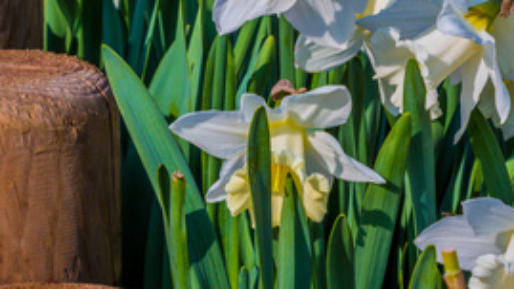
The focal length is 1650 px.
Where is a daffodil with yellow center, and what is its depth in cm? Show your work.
Position in the image: (285, 148)
Endpoints: (172, 131), (383, 180)
Apparent size = sqrt((383 - 172)^2 + (180 - 131)^2) = 217 px
Actual size: about 8.6 cm
Depth = focal length * actual size / apparent size = 1650 * 8.6 / 217 = 65.4 cm
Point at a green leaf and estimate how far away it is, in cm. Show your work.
Position in the image: (421, 150)
Endpoints: (413, 60), (427, 226)
Apparent size = sqrt((427 - 413)^2 + (226 - 60)^2) = 167 px
Actual size: about 7.0 cm
Depth = focal length * actual size / apparent size = 1650 * 7.0 / 167 = 69.2 cm
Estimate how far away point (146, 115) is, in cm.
69.9
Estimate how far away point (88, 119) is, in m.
0.66
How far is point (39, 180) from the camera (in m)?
0.65
